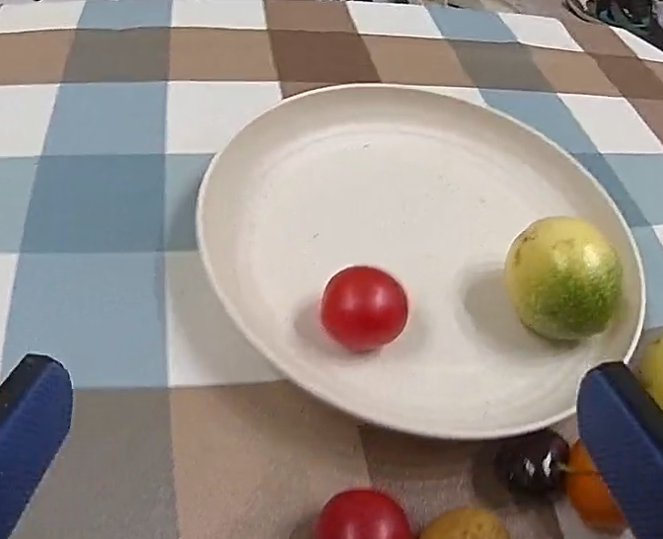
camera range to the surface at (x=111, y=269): 28 cm
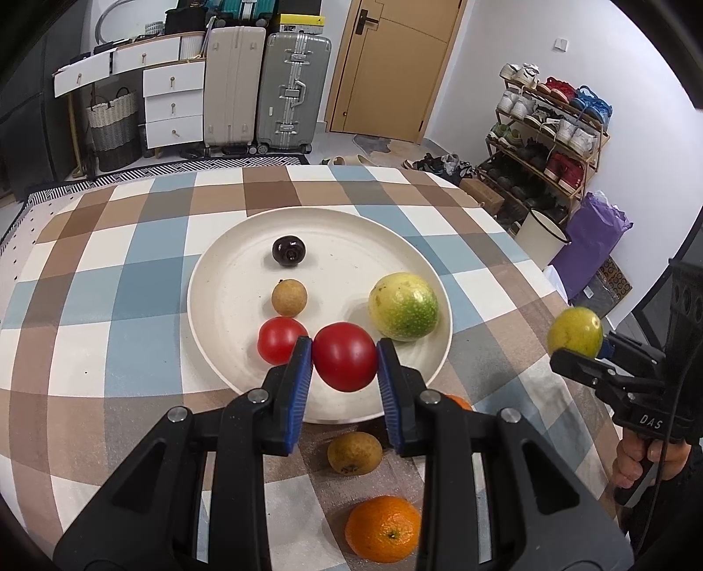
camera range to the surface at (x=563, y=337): 17 cm
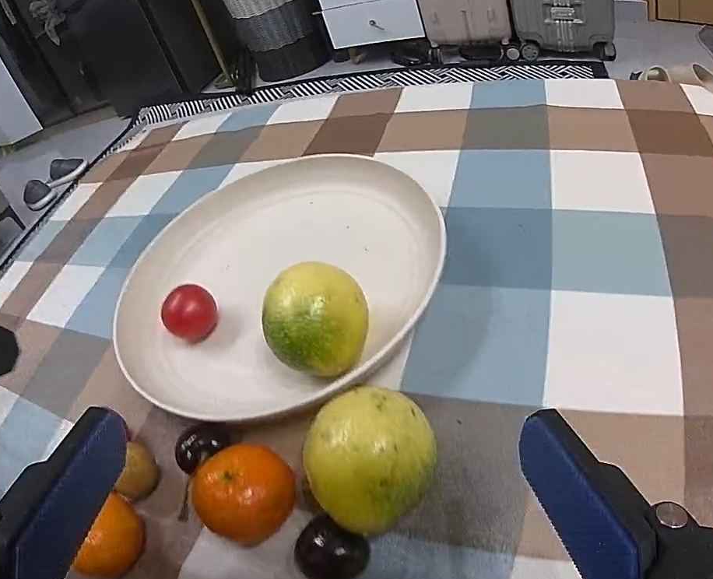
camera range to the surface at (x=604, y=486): 8 cm
